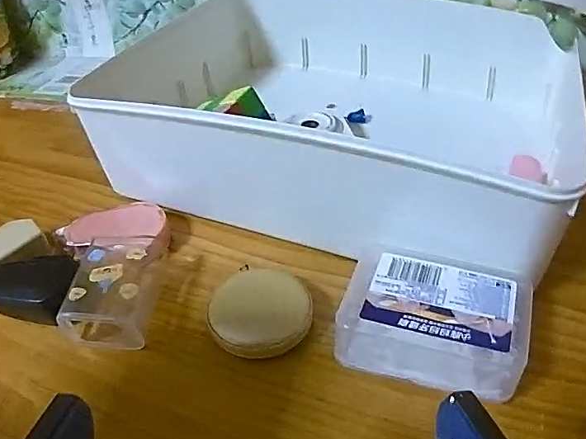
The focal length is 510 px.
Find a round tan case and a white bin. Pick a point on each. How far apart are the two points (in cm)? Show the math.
Round tan case: at (260, 314), depth ≈ 25.3 cm
White bin: at (325, 182), depth ≈ 25.3 cm
Gap across the image ≈ 7.3 cm
Depth gap = 25.3 - 25.3 = 0.0 cm
Straight-line distance = sqrt(gap across the image^2 + depth gap^2) = sqrt(7.3^2 + 0.0^2) = 7.3 cm
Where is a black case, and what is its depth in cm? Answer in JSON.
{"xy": [28, 288], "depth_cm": 27.3}
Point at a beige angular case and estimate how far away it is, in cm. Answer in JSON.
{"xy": [3, 247], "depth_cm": 30.0}
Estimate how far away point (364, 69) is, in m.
0.444
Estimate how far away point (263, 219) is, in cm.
30.0
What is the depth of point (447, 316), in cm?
21.6
